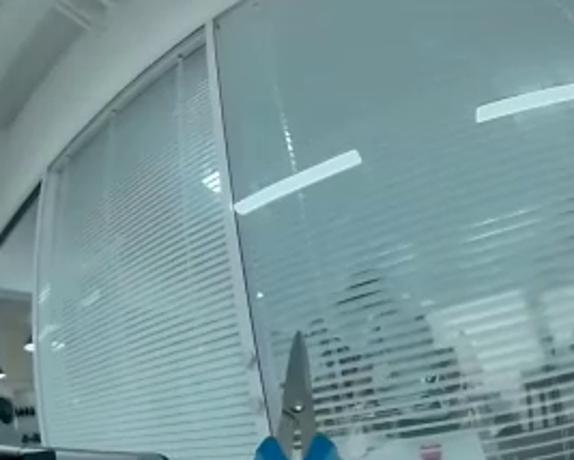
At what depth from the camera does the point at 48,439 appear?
3.152ft

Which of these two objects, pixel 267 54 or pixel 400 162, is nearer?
pixel 400 162

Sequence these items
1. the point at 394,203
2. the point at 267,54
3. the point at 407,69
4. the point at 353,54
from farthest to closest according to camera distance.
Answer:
the point at 267,54 > the point at 353,54 > the point at 407,69 > the point at 394,203

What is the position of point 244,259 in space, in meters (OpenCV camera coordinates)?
(-0.099, 0.064, 0.753)

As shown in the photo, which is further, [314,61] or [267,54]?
[267,54]

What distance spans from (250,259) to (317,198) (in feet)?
0.656

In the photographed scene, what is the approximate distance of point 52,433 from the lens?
95.6 centimetres

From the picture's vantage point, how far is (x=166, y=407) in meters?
0.718

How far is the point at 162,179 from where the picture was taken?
1.008 metres

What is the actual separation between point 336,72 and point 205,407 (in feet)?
2.852

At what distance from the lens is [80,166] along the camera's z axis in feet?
4.488

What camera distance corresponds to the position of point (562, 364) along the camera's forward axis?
1.287 ft

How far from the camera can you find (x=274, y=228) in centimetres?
74.5

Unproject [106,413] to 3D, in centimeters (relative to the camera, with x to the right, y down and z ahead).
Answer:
(-57.7, 52.6, 82.6)

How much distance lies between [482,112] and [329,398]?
64.7 centimetres

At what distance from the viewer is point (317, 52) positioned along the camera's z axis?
0.875m

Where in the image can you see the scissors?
(295, 400)

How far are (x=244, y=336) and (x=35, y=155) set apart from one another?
69.52 inches
